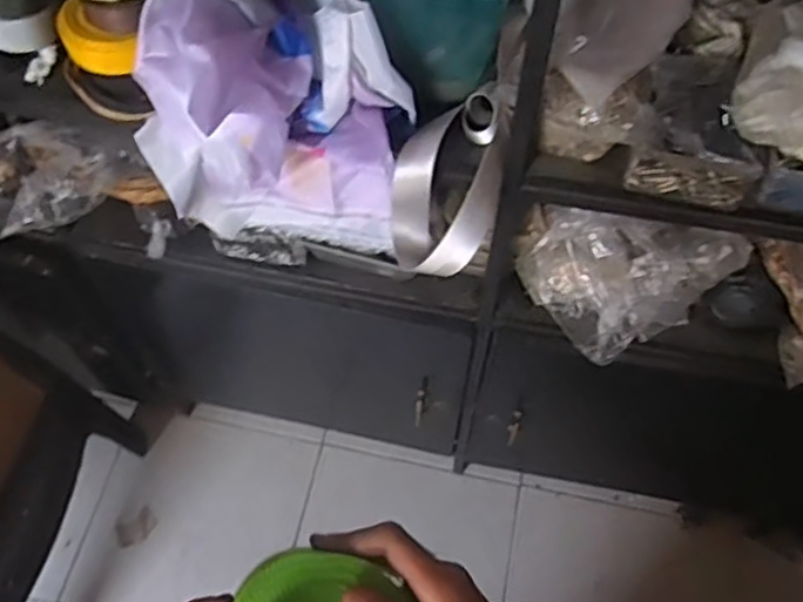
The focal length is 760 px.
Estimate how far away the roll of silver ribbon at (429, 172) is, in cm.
72.8
